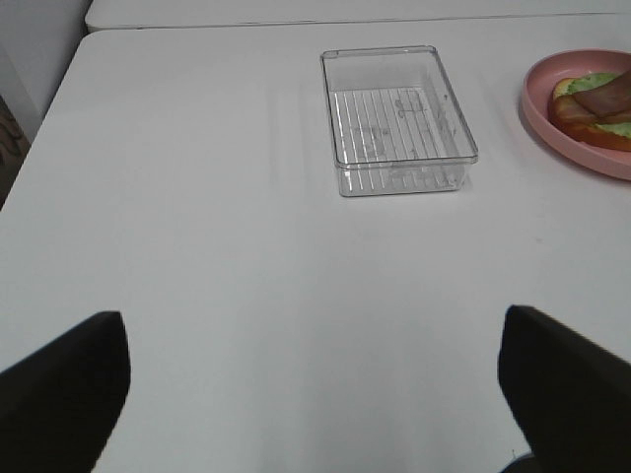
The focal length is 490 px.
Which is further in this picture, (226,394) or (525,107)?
(525,107)

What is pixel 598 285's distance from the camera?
415 mm

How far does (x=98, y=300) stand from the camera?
1.334 feet

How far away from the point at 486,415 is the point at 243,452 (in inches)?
6.72

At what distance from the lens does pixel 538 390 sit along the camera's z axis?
104 mm

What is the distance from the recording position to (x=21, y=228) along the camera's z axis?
45.7cm

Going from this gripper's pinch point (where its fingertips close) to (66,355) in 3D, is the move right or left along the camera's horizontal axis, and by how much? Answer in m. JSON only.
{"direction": "left", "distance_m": 0.047}

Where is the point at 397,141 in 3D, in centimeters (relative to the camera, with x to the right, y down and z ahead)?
(9.3, -8.1, 53.5)

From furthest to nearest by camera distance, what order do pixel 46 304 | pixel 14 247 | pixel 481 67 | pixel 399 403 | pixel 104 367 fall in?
pixel 481 67
pixel 14 247
pixel 46 304
pixel 399 403
pixel 104 367

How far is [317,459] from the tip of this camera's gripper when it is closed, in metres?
0.244

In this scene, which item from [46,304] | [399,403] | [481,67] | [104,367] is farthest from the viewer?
[481,67]

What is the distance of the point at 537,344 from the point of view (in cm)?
10.4

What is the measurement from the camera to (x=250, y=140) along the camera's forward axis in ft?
1.759

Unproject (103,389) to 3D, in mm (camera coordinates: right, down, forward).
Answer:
(-46, 38, 106)

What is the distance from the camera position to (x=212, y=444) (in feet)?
1.093

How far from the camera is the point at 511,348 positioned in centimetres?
11.5

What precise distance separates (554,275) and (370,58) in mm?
311

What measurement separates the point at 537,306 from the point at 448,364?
0.096 m

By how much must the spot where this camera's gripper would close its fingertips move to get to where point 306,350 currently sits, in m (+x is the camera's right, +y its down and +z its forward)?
(-0.006, 0.073, 0.256)

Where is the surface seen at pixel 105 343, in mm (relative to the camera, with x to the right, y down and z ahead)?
(-45, 28, 107)

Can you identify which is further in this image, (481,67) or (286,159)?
(481,67)

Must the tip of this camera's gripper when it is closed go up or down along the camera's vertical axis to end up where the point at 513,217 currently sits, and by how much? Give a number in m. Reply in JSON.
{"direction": "up", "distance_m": 0.030}

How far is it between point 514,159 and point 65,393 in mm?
505

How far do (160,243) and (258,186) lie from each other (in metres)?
0.111

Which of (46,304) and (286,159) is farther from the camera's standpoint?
(286,159)

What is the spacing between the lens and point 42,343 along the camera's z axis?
0.382 metres

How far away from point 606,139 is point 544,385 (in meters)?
0.487
